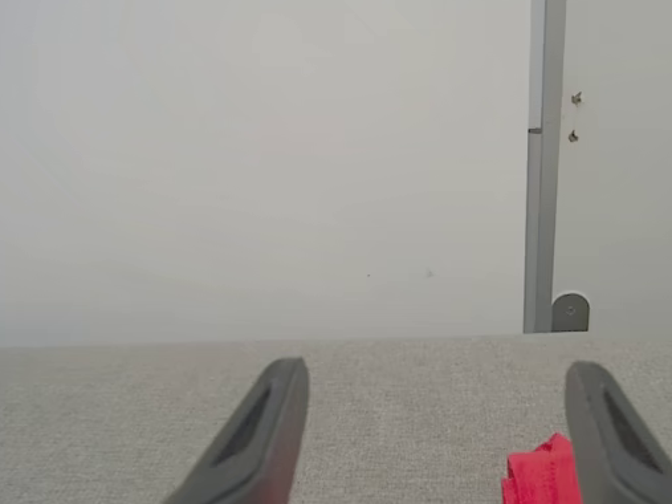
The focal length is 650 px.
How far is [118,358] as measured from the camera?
1.584 feet

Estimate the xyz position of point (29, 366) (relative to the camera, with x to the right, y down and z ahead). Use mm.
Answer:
(-211, 80, 486)

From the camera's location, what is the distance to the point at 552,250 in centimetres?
70.4

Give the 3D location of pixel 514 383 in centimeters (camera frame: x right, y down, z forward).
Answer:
(11.1, 8.2, 39.5)

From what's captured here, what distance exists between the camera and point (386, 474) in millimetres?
331

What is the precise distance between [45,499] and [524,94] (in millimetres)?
488

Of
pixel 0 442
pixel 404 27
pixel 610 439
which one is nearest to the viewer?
pixel 610 439

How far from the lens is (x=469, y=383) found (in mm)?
400

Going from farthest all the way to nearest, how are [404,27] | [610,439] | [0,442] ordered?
[404,27] → [0,442] → [610,439]

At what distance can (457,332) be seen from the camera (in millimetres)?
706

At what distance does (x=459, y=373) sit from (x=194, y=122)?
0.385m

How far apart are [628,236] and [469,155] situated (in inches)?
9.22

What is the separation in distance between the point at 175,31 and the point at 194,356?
12.52 inches

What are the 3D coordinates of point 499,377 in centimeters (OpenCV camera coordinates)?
(10.4, 8.0, 40.6)

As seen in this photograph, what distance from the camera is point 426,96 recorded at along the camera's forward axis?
0.611m

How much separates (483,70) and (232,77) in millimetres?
234

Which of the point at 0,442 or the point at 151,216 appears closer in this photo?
the point at 0,442

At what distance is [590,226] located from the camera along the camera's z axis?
715 millimetres

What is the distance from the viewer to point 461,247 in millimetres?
669

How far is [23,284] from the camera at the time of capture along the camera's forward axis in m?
0.772

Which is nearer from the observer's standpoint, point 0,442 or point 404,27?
point 0,442

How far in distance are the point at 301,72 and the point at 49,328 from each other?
423mm
